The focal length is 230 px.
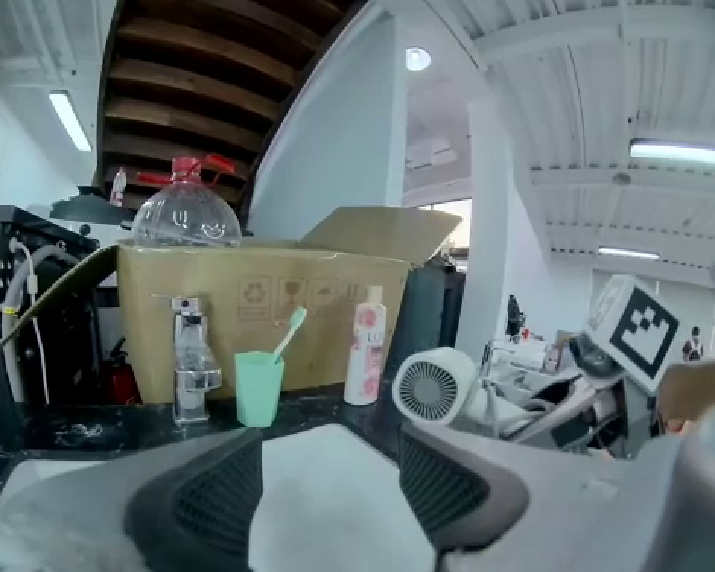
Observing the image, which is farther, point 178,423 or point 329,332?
point 329,332

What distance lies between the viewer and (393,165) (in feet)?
2.818

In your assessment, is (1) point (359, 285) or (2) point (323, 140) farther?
(2) point (323, 140)

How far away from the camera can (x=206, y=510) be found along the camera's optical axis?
0.041 metres

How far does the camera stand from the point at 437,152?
416.0 cm

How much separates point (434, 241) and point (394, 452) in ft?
1.617

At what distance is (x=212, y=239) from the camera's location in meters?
0.397

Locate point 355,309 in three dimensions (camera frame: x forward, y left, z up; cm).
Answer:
(44.4, 0.4, -4.6)

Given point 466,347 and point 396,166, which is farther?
point 466,347

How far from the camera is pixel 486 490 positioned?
4.2cm

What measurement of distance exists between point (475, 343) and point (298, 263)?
1314 mm

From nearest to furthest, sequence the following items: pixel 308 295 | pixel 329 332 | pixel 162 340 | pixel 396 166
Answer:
pixel 162 340 → pixel 308 295 → pixel 329 332 → pixel 396 166

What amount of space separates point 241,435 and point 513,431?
0.220m

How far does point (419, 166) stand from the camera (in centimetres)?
477.8

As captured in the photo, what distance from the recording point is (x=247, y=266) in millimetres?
306

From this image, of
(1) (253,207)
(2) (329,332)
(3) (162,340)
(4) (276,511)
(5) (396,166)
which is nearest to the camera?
(4) (276,511)

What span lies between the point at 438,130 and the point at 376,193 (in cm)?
380.4

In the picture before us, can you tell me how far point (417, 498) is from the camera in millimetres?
66

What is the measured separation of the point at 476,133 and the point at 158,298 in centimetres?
194.9

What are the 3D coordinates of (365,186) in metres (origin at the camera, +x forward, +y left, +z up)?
(0.922, -0.040, 0.411)

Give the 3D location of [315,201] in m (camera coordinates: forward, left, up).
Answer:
(1.187, 0.215, 0.455)

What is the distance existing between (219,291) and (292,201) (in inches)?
49.22

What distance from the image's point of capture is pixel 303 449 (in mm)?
237
